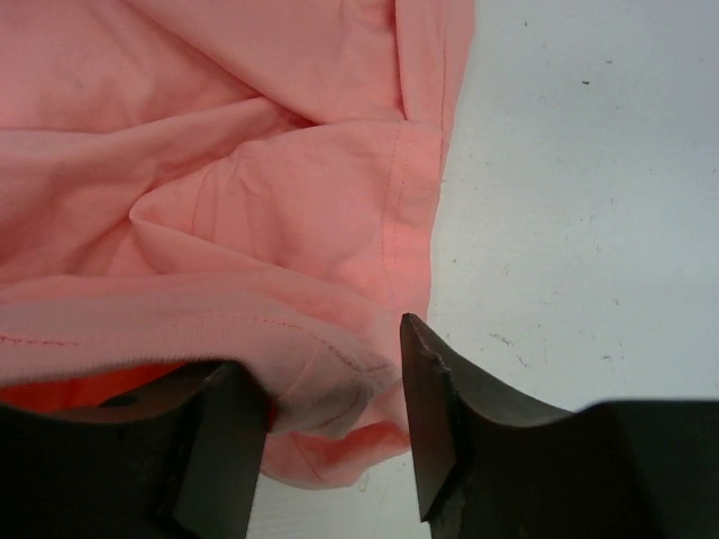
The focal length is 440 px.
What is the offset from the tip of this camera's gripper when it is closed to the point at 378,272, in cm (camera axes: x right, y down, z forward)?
(1.6, -1.9, 7.6)

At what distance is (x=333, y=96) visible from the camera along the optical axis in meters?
0.206

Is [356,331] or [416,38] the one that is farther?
[416,38]

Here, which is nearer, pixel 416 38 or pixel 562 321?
pixel 416 38

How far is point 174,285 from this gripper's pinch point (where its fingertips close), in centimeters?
7.1

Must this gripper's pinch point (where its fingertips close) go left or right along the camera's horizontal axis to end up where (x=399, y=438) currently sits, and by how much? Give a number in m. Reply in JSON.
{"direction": "right", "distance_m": 0.022}

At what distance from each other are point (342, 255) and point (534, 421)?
15.5 centimetres

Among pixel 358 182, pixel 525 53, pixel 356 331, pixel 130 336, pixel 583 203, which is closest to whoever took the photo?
pixel 130 336

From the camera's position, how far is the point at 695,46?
0.281 meters

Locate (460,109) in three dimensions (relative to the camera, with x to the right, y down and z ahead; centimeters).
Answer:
(5.5, -9.2, 24.1)

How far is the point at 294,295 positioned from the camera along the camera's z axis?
17.5 centimetres

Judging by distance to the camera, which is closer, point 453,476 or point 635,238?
point 453,476

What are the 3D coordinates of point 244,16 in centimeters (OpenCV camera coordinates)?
(-5.0, -11.4, 19.0)

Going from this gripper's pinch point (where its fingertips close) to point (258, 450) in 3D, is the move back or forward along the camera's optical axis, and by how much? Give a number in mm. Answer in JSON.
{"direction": "back", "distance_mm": 31}

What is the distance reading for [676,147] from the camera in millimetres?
286

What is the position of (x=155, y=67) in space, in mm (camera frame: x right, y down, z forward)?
(-88, -90, 187)

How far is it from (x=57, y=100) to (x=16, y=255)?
67mm

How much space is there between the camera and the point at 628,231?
283mm

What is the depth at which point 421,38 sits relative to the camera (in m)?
0.211

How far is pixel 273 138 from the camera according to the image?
7.79 inches

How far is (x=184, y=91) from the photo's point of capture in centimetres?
19.7

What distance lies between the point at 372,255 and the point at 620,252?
0.571ft

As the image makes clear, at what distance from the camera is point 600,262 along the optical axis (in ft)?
0.918

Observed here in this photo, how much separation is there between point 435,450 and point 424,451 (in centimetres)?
1.5

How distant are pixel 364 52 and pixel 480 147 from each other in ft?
0.274

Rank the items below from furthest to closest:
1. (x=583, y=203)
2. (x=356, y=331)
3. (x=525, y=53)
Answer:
1. (x=583, y=203)
2. (x=525, y=53)
3. (x=356, y=331)

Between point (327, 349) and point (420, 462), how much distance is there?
45mm
